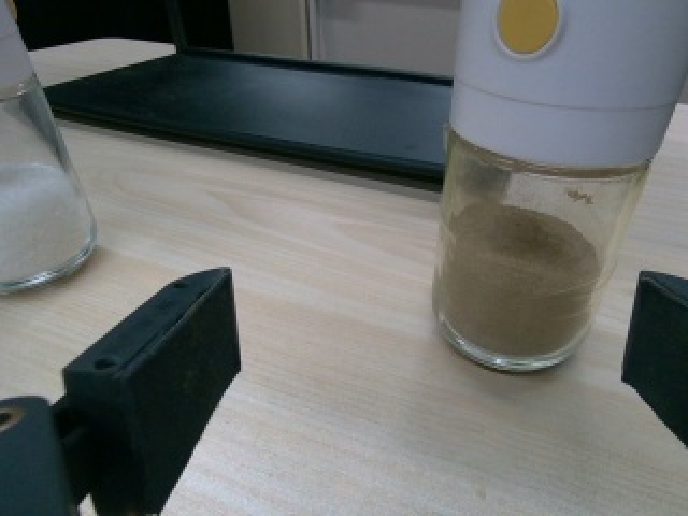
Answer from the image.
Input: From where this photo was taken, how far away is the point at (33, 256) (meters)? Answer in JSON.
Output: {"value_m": 0.199}
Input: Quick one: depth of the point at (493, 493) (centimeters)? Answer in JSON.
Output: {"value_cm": 12.9}
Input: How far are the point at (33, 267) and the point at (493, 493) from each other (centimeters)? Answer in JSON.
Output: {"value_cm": 19.4}
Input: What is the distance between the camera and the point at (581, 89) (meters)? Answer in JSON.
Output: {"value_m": 0.101}
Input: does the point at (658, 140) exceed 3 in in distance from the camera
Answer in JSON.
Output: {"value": true}
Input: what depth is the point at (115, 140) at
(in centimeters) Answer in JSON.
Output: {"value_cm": 35.8}
